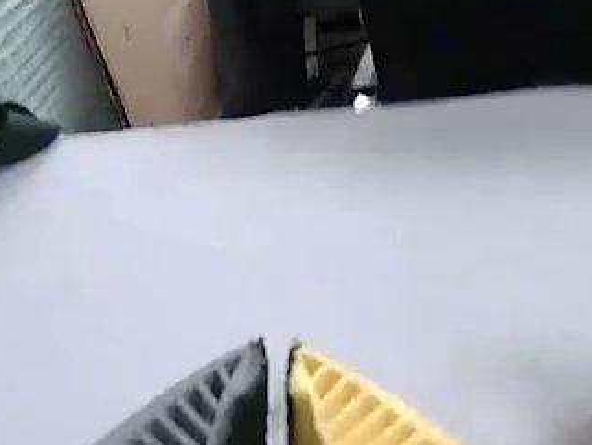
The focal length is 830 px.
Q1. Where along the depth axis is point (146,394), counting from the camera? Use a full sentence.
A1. The z-distance from the camera to point (146,394) is 39.2 cm.

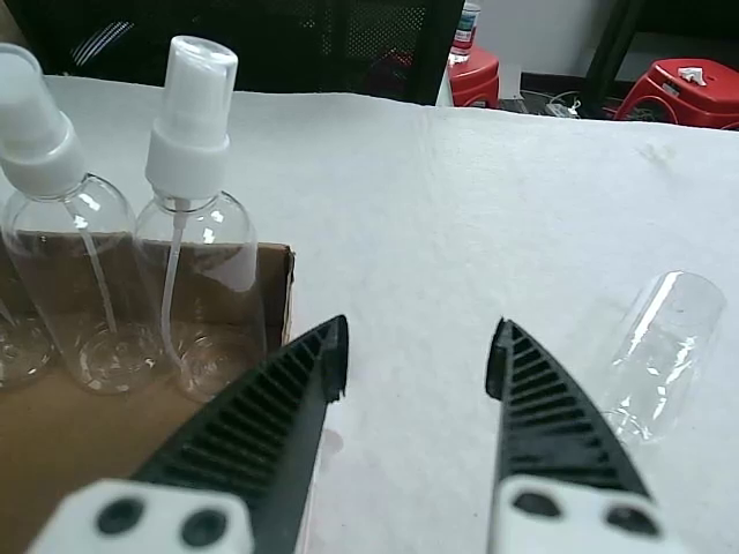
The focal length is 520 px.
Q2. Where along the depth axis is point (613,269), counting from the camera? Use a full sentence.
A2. The z-distance from the camera to point (613,269) is 32.0 cm.

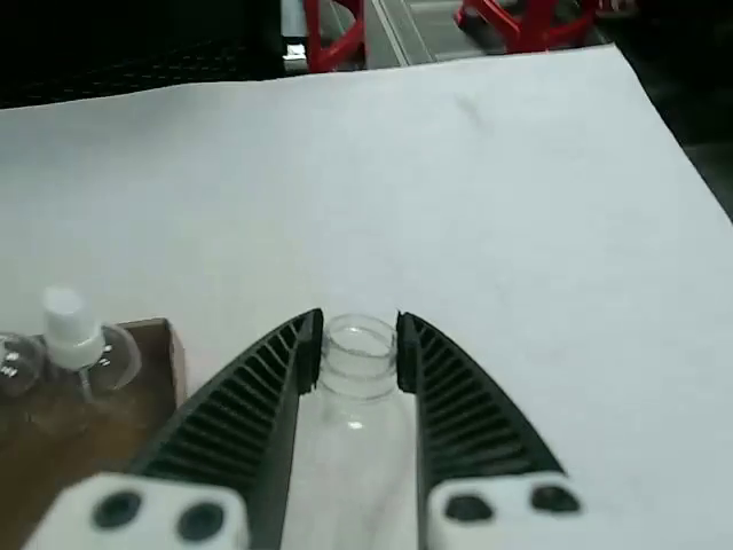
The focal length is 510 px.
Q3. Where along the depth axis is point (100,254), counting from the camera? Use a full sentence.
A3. The z-distance from the camera to point (100,254) is 38.0 cm.

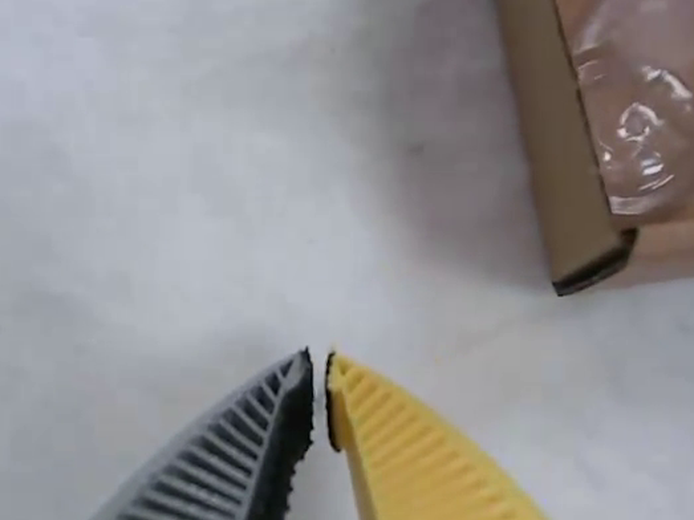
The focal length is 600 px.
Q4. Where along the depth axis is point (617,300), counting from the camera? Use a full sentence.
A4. The z-distance from the camera to point (617,300) is 14.9 cm.

